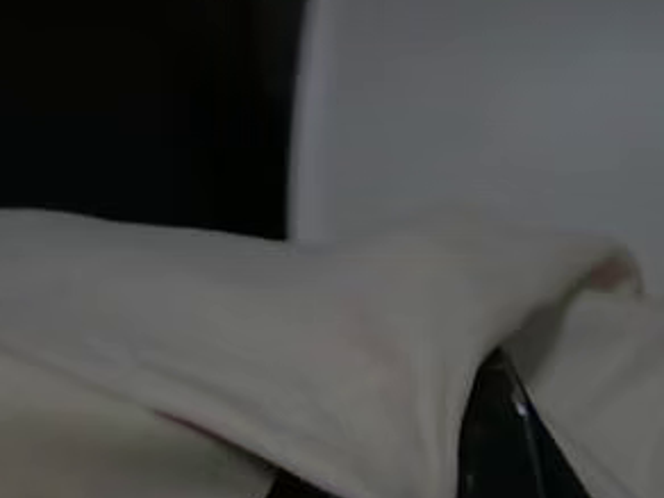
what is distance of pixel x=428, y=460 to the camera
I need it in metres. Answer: The camera sees pixel x=428, y=460 at a depth of 0.079m.
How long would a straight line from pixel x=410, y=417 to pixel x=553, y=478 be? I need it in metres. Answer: As the crow flies, pixel x=410, y=417 to pixel x=553, y=478 is 0.013m.
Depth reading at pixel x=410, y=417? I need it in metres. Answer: From the viewpoint of this photo, pixel x=410, y=417 is 0.082m away.
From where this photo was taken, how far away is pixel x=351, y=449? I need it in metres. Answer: Seen from the camera, pixel x=351, y=449 lies at a depth of 0.079m.
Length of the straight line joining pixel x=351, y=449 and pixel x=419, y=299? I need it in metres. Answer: The distance of pixel x=351, y=449 from pixel x=419, y=299 is about 0.021m.
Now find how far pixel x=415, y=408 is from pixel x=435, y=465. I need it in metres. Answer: The actual distance between pixel x=435, y=465 and pixel x=415, y=408 is close to 0.006m.
